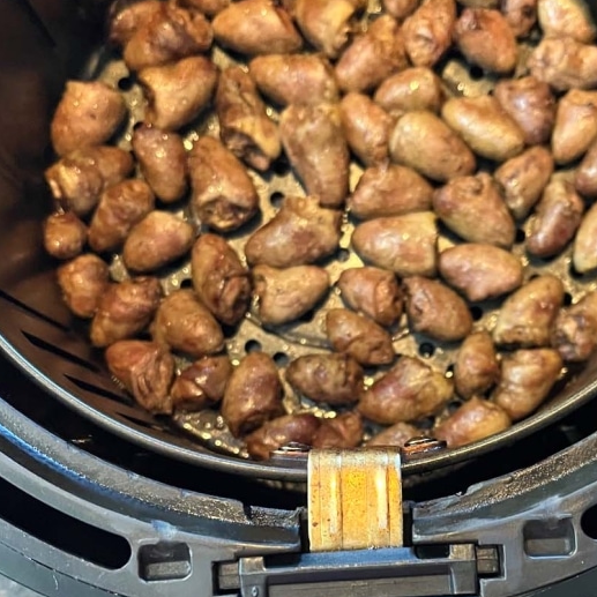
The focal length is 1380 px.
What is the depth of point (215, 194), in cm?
42.3
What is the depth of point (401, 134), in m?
0.426
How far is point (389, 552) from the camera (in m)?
0.307
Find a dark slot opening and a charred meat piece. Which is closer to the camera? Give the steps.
Dark slot opening: at (45, 521), depth ≈ 32.5 cm
Charred meat piece: at (246, 120), depth ≈ 42.9 cm
Compare the depths: 32.5 < 42.9
Closer to the camera: dark slot opening
